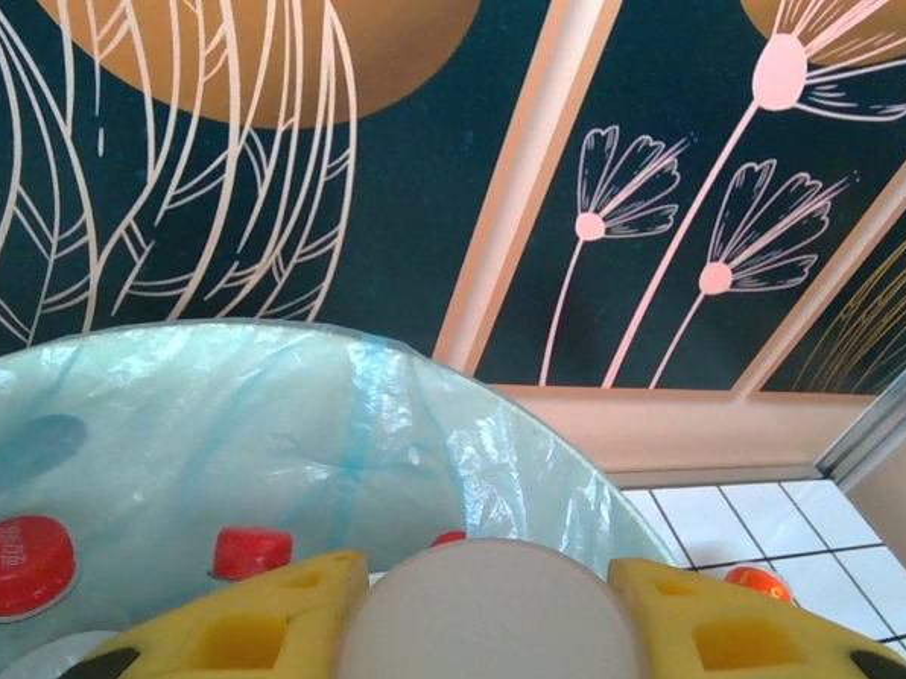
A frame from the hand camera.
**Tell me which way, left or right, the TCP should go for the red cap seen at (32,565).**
left

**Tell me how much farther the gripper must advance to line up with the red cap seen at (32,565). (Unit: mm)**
77mm

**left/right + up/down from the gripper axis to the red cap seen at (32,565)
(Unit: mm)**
146mm left and 73mm down

